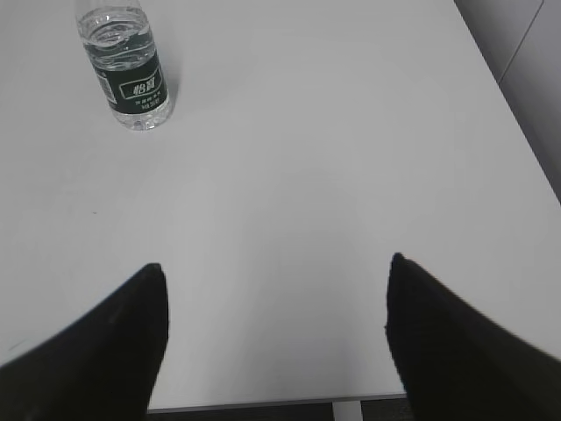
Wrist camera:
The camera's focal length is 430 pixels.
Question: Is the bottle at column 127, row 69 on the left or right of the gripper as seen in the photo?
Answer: left

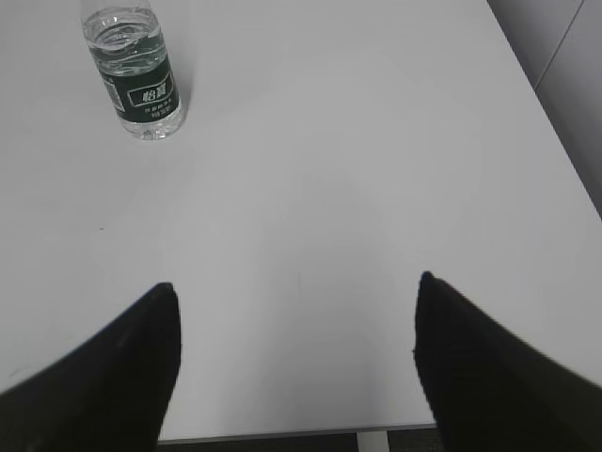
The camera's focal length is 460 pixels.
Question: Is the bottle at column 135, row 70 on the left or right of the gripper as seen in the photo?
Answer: left

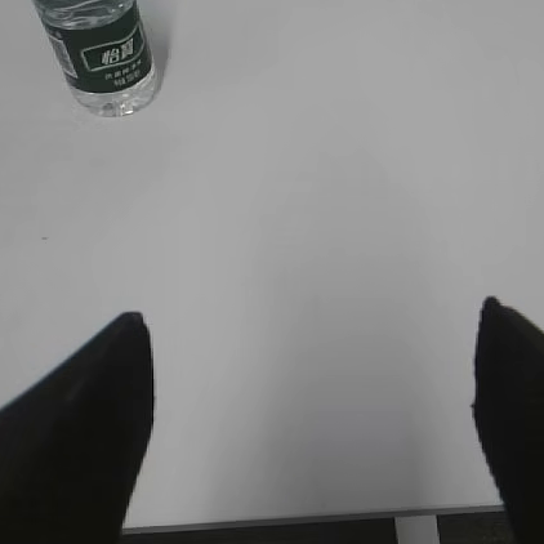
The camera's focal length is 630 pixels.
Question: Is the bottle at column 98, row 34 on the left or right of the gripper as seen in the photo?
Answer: left

